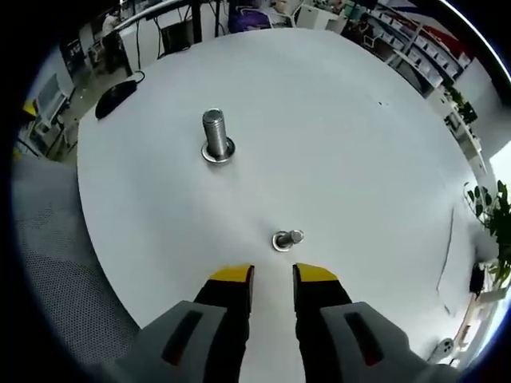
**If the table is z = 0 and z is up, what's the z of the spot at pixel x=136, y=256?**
Approx. 0.0 cm

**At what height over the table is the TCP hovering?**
Approx. 3.3 cm

